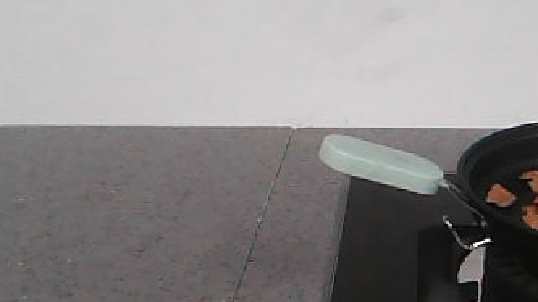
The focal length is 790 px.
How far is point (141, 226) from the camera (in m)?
0.573
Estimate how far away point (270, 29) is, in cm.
68.2
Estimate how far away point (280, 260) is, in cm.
53.2
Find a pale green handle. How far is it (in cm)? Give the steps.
Location: (356, 157)
Opposite edges: (320, 147), (441, 181)
Span in the image = sqrt((441 - 320)^2 + (181 - 147)^2) = 126 px
Actual span ≈ 6.4 cm
Distance = focal length * actual span / span in the image = 790 * 6.4 / 126 = 40.1 cm
